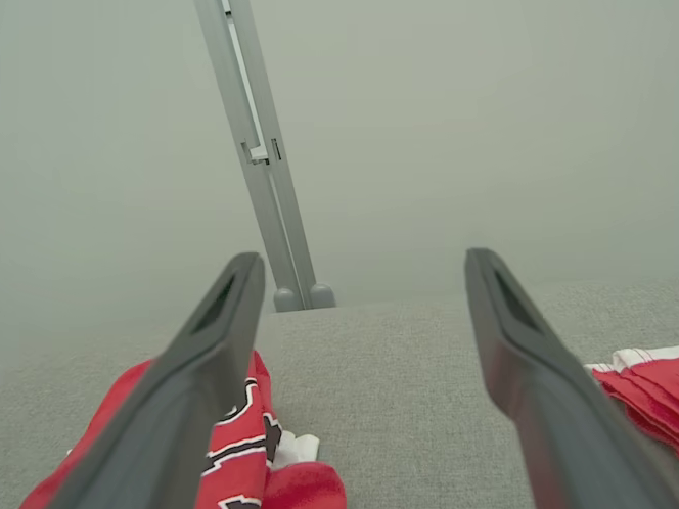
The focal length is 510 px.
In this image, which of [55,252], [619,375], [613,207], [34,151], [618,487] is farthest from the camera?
[55,252]

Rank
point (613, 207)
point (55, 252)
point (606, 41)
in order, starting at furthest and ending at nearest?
point (55, 252) → point (613, 207) → point (606, 41)

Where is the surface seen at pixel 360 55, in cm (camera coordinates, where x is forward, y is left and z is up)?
(71.6, -3.2, 28.9)

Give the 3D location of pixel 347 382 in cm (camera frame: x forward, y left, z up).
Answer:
(40.1, -0.7, -10.0)

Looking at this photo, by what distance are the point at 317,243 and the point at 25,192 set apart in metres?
0.52

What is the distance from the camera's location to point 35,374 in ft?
1.71

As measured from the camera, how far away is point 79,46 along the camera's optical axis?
76.5 centimetres

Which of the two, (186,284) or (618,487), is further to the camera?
(186,284)

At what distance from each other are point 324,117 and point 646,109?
46.2 cm

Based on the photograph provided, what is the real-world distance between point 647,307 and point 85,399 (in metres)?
0.49

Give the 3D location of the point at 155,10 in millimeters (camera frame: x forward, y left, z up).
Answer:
(730, 273, 363)

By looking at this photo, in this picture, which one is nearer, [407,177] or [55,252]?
[407,177]

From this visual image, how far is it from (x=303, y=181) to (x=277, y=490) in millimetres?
595

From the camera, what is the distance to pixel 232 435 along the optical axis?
0.867 feet

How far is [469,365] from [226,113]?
56.8 cm

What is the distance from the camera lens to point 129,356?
1.696ft

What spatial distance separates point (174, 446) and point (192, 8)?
783 millimetres

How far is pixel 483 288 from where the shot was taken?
0.10 m

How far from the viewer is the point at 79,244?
909 millimetres

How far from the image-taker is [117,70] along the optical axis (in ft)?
2.54

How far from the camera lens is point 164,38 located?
0.74m

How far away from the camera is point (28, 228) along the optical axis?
90.7 centimetres

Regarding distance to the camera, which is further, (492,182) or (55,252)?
(55,252)
